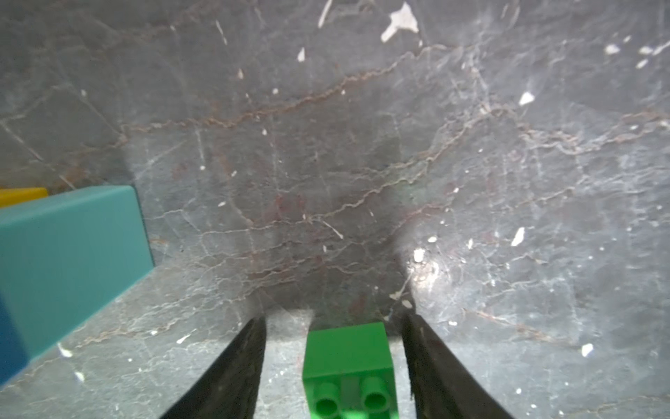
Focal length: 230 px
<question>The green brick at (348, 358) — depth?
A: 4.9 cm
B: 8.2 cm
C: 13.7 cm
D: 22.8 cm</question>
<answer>B: 8.2 cm</answer>
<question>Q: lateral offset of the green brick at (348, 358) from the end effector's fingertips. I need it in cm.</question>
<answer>right: 0.5 cm</answer>
